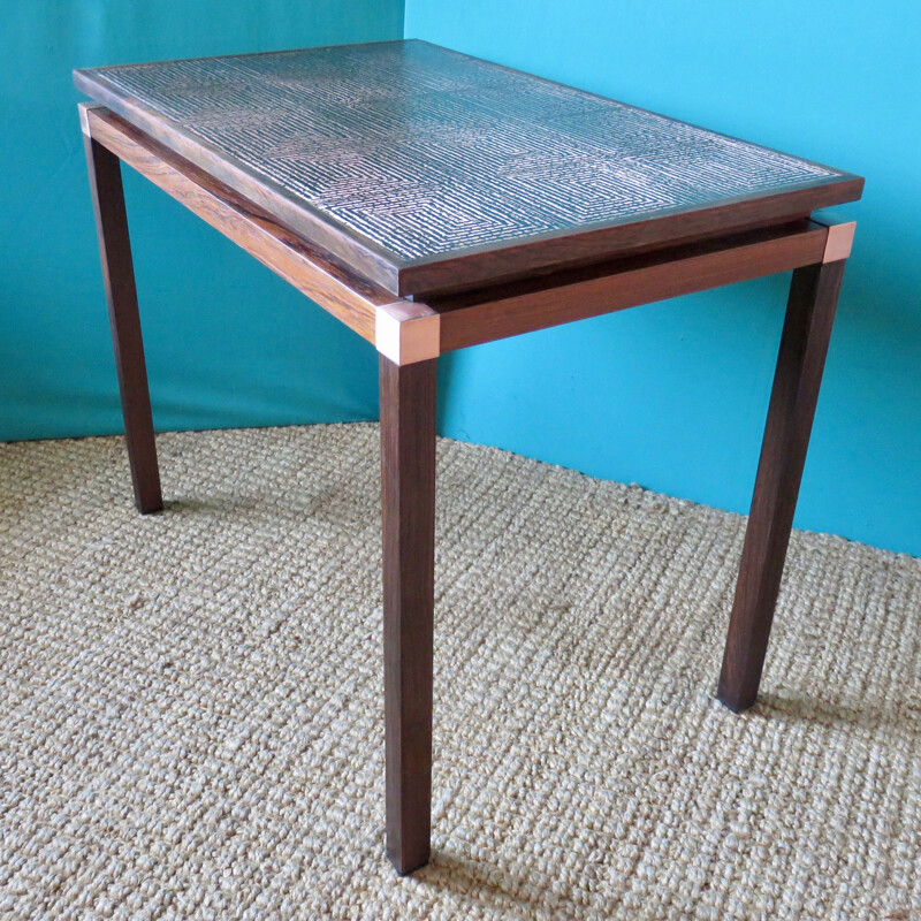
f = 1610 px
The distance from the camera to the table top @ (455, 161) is 1.59 meters.
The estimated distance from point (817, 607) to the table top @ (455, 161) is 0.79 meters.
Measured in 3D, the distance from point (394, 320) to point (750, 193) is 0.39 meters.
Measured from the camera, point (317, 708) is 1.83 meters away.
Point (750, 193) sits 1.52 meters from the camera.
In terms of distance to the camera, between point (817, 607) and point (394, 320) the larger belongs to point (817, 607).
